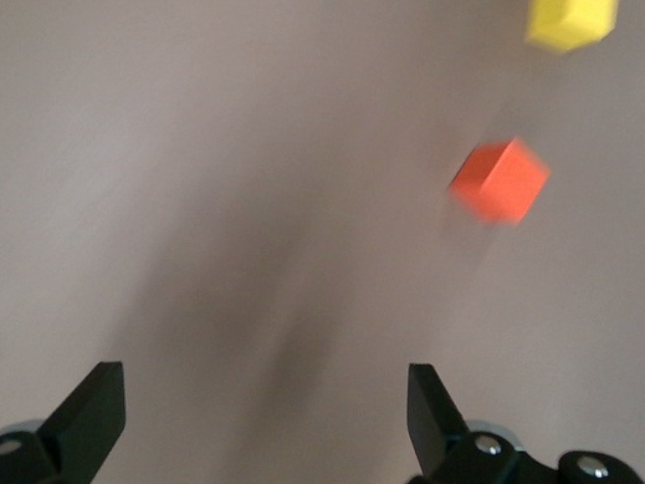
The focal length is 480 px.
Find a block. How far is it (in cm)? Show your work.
Pixel: (500, 179)
Edge pixels: (469, 158), (534, 201)
Span in the image = sqrt((534 - 469)**2 + (201 - 158)**2) = 78 px
Actual span ~ 6.7 cm
Distance = focal length * actual span / span in the image = 480 * 6.7 / 78 = 41.2 cm
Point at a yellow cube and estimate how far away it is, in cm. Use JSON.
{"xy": [574, 9], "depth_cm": 43.4}
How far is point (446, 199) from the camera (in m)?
0.441
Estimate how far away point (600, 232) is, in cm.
49.6
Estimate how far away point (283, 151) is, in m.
0.395
